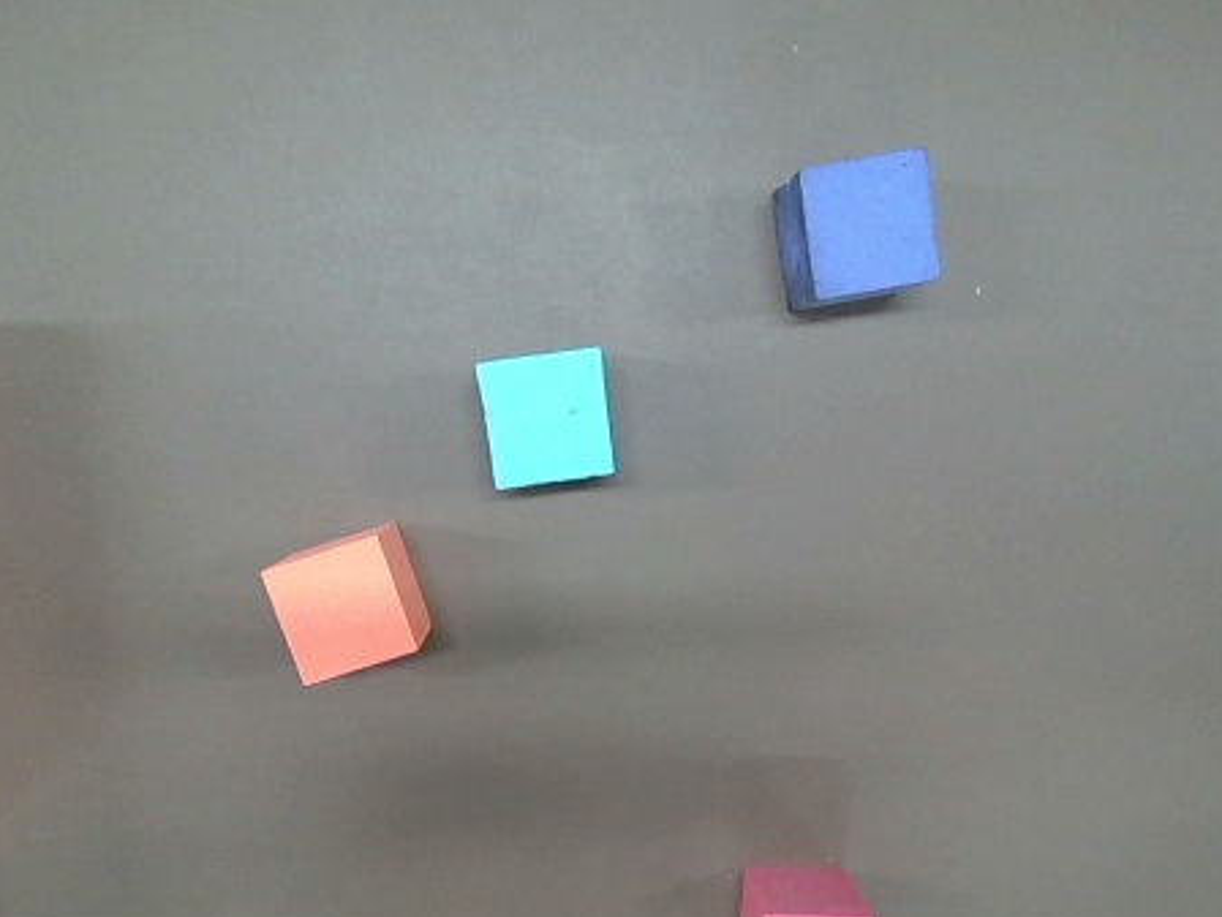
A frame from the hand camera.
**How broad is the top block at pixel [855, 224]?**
7.2 cm

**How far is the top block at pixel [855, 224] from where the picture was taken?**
47.7 cm

